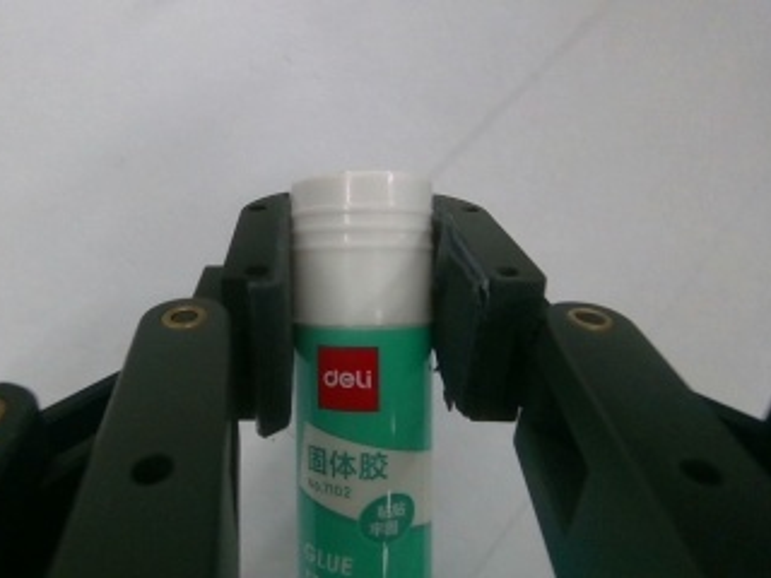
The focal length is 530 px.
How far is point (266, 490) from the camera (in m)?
0.15
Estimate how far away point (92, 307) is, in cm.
17.2
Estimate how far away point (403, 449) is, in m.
0.08
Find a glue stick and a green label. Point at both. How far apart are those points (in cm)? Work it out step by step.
Glue stick: at (360, 210), depth ≈ 9.2 cm
Green label: at (362, 367), depth ≈ 8.8 cm
Gap in the image plane ≈ 2.7 cm
Depth gap = 9.2 - 8.8 = 0.4 cm
Distance = √(gap in the image plane² + depth gap²) = √(2.7² + 0.4²) = 2.7 cm
